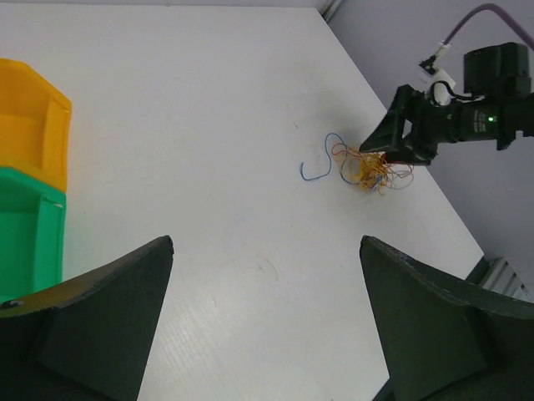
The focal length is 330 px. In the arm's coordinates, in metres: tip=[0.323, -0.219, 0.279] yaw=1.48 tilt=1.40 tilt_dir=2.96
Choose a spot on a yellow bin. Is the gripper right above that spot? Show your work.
Yellow bin: at (36, 110)
Spot straight below the gripper: (156, 323)
Gap right in the picture ≈ -0.172 m
Gap up in the picture ≈ 0.215 m
Picture right, in the arm's axes = (cos(yaw), sin(yaw)) = (cos(1.48), sin(1.48)) = (0.091, 0.996)
Picture up, in the arm's axes = (-sin(yaw), cos(yaw)) = (-0.996, 0.091)
Move = gap right × picture right + gap up × picture up = -0.172 × (0.091, 0.996) + 0.215 × (-0.996, 0.091) = (-0.230, -0.152) m
Target = tip + move = (0.323, -0.219) + (-0.230, -0.152) = (0.093, -0.371) m
Length of the move = √((-0.230)² + (-0.152)²) = 0.276 m
Lined up (within 0.02 m)? 0.276 ≥ 0.02, so no
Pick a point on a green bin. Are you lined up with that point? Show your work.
Green bin: at (32, 206)
Spot straight below the gripper: (156, 323)
Gap right in the picture ≈ -0.144 m
Gap up in the picture ≈ 0.099 m
Picture right, in the arm's axes = (cos(yaw), sin(yaw)) = (cos(1.48), sin(1.48)) = (0.091, 0.996)
Picture up, in the arm's axes = (-sin(yaw), cos(yaw)) = (-0.996, 0.091)
Move = gap right × picture right + gap up × picture up = -0.144 × (0.091, 0.996) + 0.099 × (-0.996, 0.091) = (-0.112, -0.134) m
Target = tip + move = (0.323, -0.219) + (-0.112, -0.134) = (0.211, -0.353) m
Length of the move = √((-0.112)² + (-0.134)²) = 0.175 m
Lined up (within 0.02 m)? 0.175 ≥ 0.02, so no
